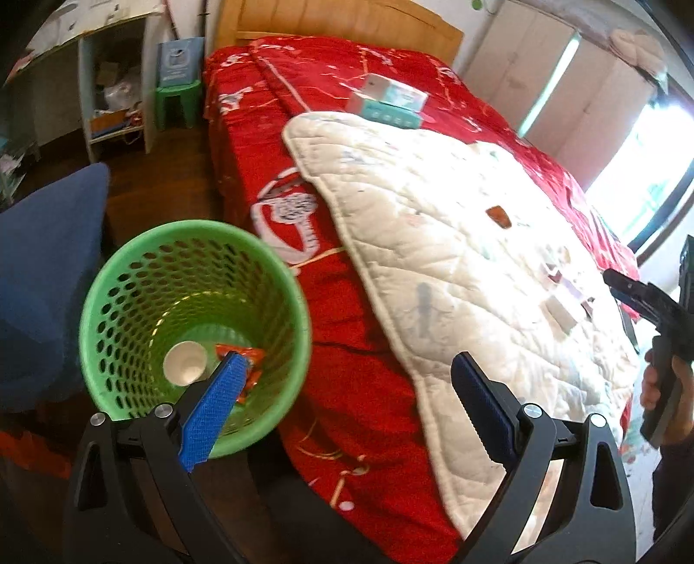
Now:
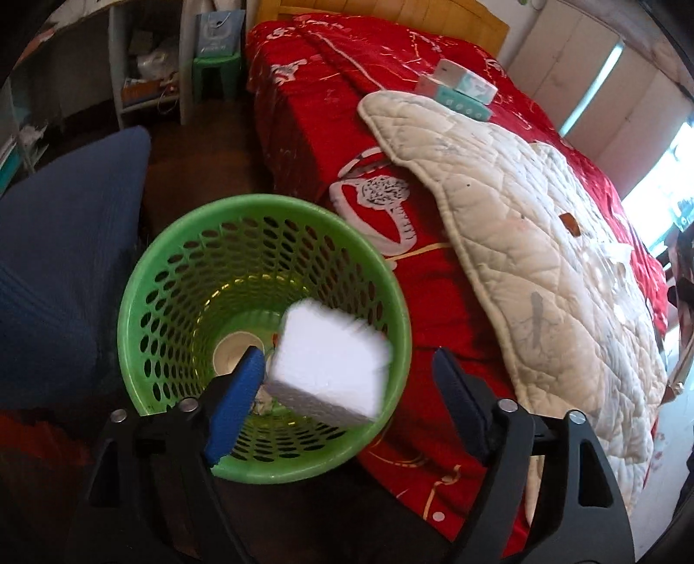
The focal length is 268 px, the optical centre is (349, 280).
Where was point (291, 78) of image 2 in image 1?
[235, 107]
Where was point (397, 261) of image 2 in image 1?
[300, 268]
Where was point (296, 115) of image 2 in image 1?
[232, 143]
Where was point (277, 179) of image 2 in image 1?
[225, 202]
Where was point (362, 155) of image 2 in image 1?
[280, 176]
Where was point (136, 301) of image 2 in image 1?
[93, 312]
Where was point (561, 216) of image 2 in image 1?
[488, 210]
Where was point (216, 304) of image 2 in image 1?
[167, 319]
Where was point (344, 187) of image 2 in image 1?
[262, 207]
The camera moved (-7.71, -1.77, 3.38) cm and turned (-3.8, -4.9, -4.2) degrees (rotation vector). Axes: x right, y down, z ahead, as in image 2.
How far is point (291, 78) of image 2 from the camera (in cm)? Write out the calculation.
Match in image 1: (235, 107)
Lens distortion: too large to triangulate
Estimated depth ≈ 50.1 cm
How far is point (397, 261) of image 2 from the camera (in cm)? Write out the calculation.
Match in image 1: (300, 268)
Lens distortion: small
Without the rotation = (300, 268) rotated by (3.8, 4.9, 4.2) degrees = (325, 248)
Disparity in x = 325 - 397 = -72 px
Pixels from centre = 325 - 349 = -24 px
Depth = (focal length · move right - pixels from centre · move ahead) / disparity = (268 · (-7.71) - (-24) · 3.38) / (-72) = (-2066.28 - (-81.12)) / (-72) = -1985.16 / (-72) = 27.6 cm
